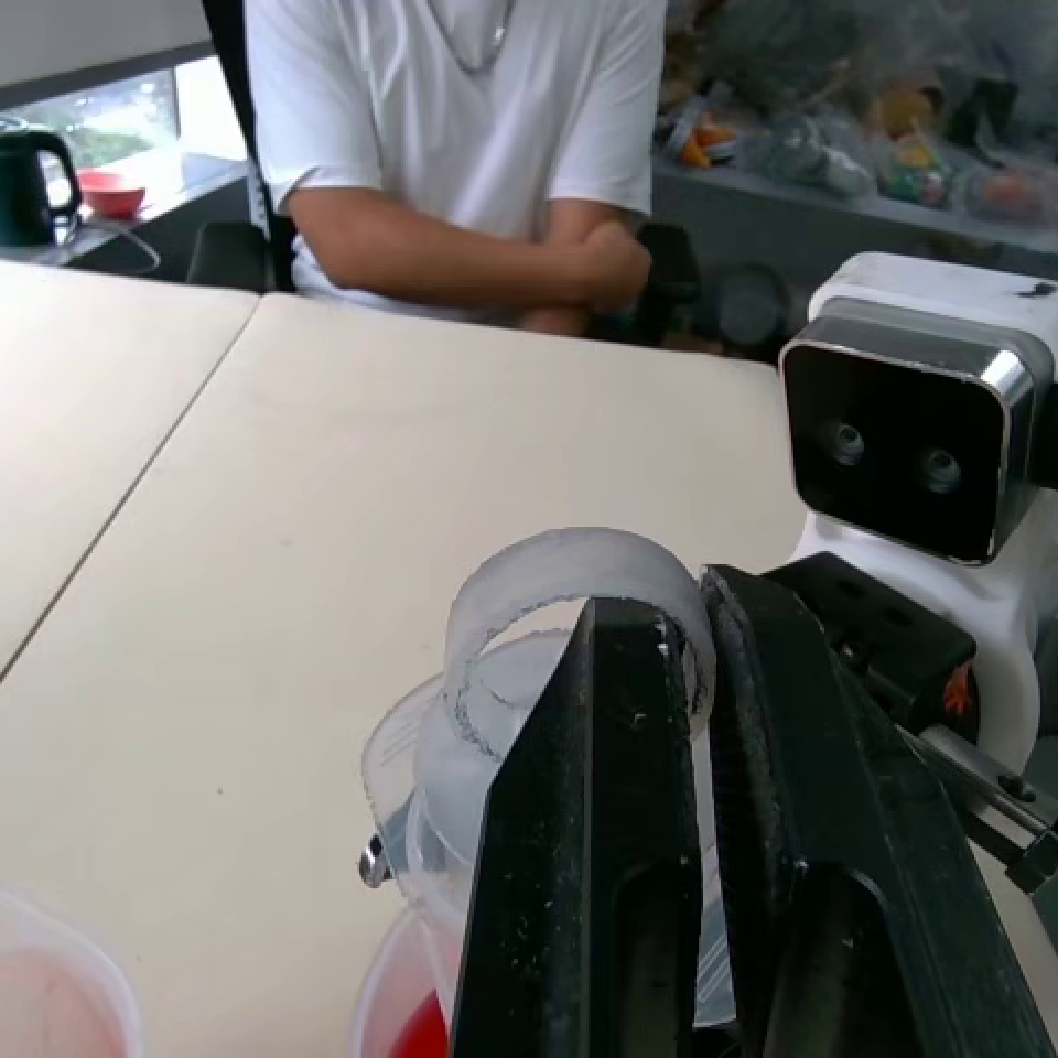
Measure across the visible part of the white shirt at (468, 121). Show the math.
Real size ≈ 38.4 cm
Opposite edges: (256, 121), (653, 121)
Size in pixels = 653 − 256 = 397 px
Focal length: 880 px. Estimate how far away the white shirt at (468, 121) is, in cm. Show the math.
Distance = focal length × real size ÷ size in pixels = 880 × 38.4 ÷ 397 = 85.1 cm
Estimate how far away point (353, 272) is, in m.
0.83
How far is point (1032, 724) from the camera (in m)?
0.17
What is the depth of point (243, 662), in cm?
34.3
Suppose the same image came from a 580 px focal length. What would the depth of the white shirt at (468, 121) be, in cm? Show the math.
Distance = focal length × real size ÷ size in pixels = 580 × 38.4 ÷ 397 = 56.1 cm
